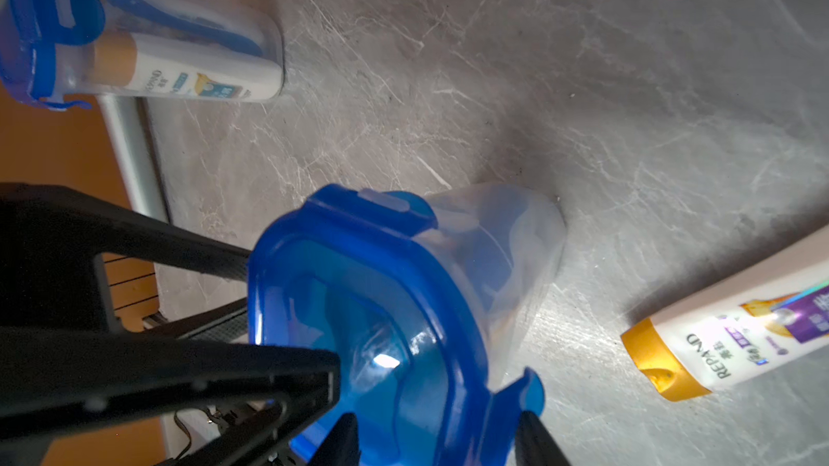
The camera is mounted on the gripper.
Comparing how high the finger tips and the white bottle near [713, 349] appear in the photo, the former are lower.
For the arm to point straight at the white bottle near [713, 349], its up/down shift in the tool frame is 3 cm down.
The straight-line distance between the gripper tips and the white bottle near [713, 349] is 14 cm.
